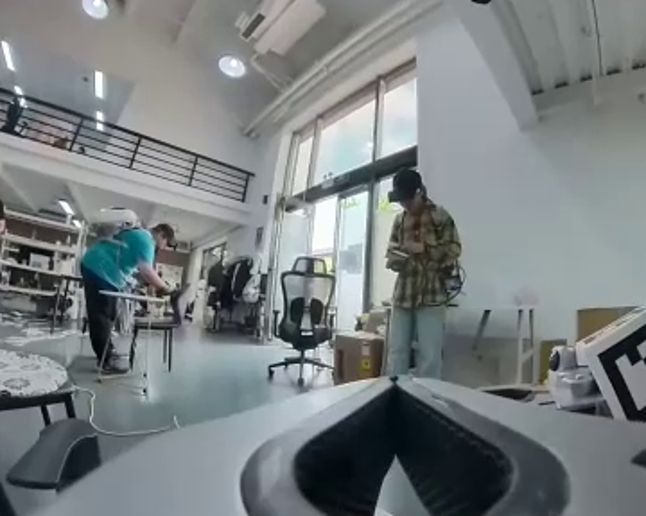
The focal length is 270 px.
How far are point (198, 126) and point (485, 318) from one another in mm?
6401

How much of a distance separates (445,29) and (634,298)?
3694mm

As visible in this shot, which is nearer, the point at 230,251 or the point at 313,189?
the point at 313,189

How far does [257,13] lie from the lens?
3175 mm

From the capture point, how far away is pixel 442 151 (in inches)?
97.08

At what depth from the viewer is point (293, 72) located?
4946 millimetres

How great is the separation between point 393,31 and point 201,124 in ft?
14.34

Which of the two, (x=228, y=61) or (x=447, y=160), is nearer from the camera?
(x=447, y=160)

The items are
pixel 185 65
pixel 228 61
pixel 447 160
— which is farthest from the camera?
pixel 185 65

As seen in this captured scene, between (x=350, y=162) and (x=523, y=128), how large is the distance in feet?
8.68

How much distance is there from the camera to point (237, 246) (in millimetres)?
6127

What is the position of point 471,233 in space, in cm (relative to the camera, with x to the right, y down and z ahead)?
(129.8, -21.2, 214.0)

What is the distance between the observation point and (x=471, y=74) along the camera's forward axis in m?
2.25

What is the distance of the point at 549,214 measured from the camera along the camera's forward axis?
160.6 centimetres

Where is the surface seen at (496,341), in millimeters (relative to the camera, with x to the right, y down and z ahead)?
(1296, 669, 1751)

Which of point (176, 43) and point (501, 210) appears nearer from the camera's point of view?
point (501, 210)

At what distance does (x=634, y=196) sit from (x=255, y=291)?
16.283 ft

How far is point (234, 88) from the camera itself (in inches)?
226.05

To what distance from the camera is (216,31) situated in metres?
4.41

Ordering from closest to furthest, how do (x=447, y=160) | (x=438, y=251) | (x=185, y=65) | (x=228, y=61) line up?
(x=438, y=251)
(x=447, y=160)
(x=228, y=61)
(x=185, y=65)

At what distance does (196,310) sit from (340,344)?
586.1cm

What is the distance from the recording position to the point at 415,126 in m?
3.19

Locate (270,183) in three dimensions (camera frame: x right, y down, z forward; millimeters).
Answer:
(-1094, -1485, 5438)
